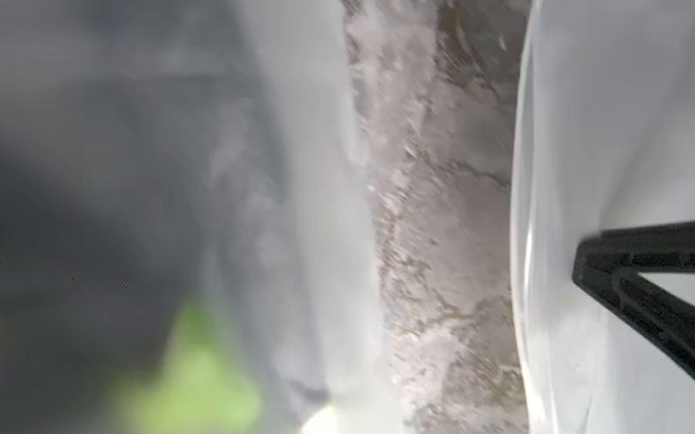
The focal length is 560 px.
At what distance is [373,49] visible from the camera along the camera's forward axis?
202mm

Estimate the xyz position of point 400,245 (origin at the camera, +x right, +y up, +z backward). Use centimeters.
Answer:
(1.9, -1.0, -21.0)

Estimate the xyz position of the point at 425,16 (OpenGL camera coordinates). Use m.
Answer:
(0.029, 0.071, -0.213)

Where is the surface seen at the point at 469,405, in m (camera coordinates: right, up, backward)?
(0.049, -0.072, -0.230)

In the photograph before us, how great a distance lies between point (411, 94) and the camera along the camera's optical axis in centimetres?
21.1

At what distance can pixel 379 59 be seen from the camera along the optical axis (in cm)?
20.3

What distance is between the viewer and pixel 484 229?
0.232 m

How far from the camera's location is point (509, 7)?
0.770 feet

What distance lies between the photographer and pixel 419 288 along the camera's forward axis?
0.216m

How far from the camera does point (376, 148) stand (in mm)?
204

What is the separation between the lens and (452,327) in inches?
8.83

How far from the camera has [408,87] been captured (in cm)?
21.0
